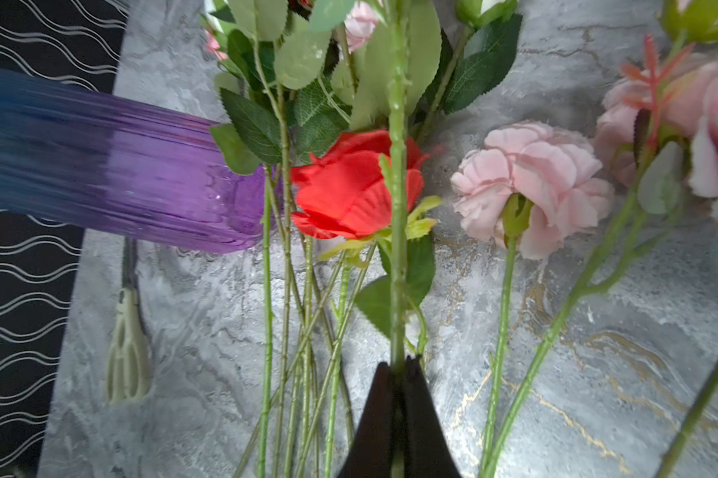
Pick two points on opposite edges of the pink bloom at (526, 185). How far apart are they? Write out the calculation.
Actual size: about 6.4 cm
Edge pixels: (493, 131), (562, 245)
Apparent size = sqrt((562 - 493)^2 + (245 - 131)^2) = 133 px
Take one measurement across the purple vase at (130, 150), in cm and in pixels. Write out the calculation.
Actual size: about 8.1 cm
Edge pixels: (112, 232), (141, 103)
Apparent size = sqrt((141 - 112)^2 + (232 - 103)^2) = 132 px
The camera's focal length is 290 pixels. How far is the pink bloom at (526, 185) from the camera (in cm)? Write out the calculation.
Distance = focal length * actual size / apparent size = 290 * 6.4 / 133 = 14.0 cm
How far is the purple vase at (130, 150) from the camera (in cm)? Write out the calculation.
Distance = focal length * actual size / apparent size = 290 * 8.1 / 132 = 17.8 cm
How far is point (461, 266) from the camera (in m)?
0.19
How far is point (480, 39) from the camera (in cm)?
18.6
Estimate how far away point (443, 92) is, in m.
0.20
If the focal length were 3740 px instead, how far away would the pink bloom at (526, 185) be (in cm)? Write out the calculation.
Distance = focal length * actual size / apparent size = 3740 * 6.4 / 133 = 180.0 cm
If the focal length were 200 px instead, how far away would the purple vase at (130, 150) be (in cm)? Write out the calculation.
Distance = focal length * actual size / apparent size = 200 * 8.1 / 132 = 12.3 cm
